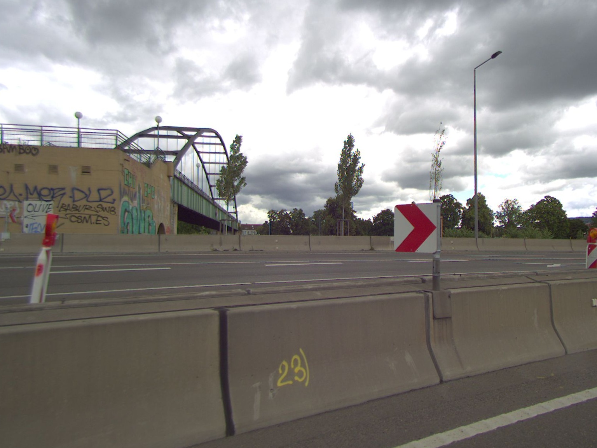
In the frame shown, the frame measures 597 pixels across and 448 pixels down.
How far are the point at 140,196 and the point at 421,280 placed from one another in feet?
56.2

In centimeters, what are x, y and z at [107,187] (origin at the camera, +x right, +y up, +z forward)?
(-862, 158, 1811)

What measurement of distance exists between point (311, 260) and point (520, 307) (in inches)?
395

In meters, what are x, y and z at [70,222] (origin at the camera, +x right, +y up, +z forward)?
(-10.15, 0.07, 17.94)

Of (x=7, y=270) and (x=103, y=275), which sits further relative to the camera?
(x=103, y=275)

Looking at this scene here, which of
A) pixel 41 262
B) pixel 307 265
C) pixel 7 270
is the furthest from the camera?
pixel 307 265

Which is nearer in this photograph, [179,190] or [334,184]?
[334,184]

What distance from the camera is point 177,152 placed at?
33557 millimetres

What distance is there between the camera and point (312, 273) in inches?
416

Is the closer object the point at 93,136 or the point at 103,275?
the point at 103,275

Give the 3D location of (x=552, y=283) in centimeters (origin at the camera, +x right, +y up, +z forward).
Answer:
(319, -71, 458)

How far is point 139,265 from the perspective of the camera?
11937 mm

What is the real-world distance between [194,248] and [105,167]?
5.45m

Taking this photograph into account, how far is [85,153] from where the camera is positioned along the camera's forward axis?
18038mm

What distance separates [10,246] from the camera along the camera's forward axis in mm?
5013

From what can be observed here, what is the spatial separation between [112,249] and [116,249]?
0.37ft

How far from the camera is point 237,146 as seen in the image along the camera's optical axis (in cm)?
2237

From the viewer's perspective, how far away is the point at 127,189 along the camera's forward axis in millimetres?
19592

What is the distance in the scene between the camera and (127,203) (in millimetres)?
19644

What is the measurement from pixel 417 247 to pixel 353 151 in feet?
64.7

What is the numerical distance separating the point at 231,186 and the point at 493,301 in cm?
1875

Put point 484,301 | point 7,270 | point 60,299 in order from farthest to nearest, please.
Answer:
point 60,299 > point 7,270 > point 484,301

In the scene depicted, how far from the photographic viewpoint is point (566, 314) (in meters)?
4.69
